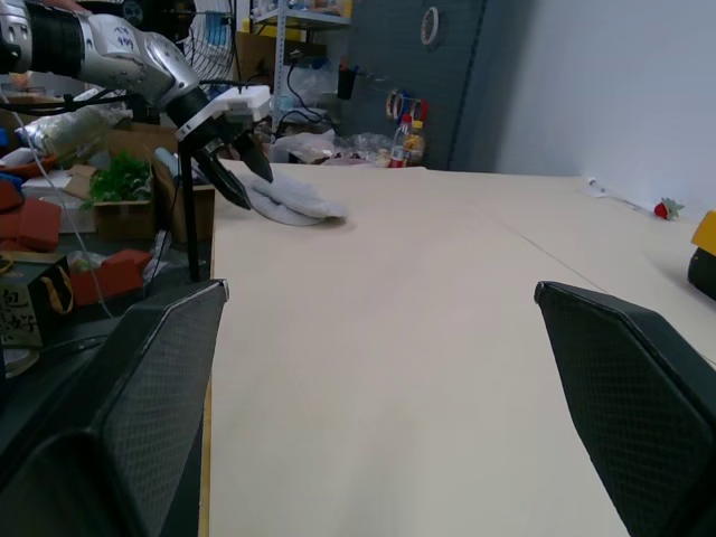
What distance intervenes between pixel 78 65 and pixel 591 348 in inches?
18.95

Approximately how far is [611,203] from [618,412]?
85.4 cm

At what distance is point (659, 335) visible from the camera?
0.068 meters

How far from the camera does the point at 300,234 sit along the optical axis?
19.62 inches

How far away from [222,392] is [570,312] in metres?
0.230

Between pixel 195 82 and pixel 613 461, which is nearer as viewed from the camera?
pixel 613 461

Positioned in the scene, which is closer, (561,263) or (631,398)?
(631,398)

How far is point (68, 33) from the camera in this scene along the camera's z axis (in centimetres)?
38.7

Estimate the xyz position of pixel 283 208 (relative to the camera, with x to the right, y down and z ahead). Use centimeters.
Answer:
(-9.3, -7.0, 54.4)

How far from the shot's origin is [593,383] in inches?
3.11

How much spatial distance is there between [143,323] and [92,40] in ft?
1.466

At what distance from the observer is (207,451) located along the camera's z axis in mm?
228

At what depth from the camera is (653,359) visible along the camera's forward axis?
64 millimetres

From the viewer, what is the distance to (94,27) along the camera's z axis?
1.314 ft

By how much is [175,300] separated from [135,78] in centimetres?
44.6

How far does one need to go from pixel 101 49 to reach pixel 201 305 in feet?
1.409

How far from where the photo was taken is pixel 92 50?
15.74 inches

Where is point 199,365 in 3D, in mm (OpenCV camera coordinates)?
(-31, 19, 84)

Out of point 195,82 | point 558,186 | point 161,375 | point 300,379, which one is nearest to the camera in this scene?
point 161,375

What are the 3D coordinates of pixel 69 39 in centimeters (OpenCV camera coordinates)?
(-25.8, -20.1, 38.7)

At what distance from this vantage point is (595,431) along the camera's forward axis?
78 mm

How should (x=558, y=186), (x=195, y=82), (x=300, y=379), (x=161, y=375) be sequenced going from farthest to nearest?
(x=558, y=186) → (x=195, y=82) → (x=300, y=379) → (x=161, y=375)

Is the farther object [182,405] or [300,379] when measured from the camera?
[300,379]
